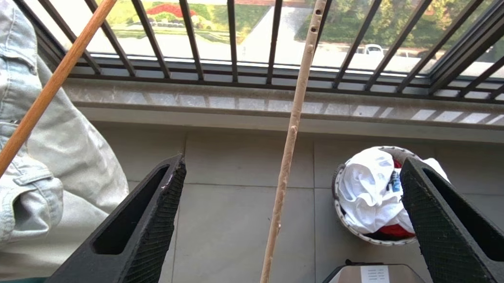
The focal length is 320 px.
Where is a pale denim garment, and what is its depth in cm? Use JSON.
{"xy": [79, 154], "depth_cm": 61.7}
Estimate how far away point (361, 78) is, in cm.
118.1
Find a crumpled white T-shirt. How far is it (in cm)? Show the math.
Pixel: (372, 193)
Opposite edges: (362, 151), (379, 228)
Span in pixels = √((379 - 362)² + (228 - 151)²) = 79 px
Real span ≈ 26.2 cm
Depth = focal length · real span / span in pixels = 320 · 26.2 / 79 = 106.1 cm
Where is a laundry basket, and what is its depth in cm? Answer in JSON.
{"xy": [343, 212], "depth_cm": 108.6}
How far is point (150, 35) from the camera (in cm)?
93.3
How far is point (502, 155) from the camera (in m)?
1.512
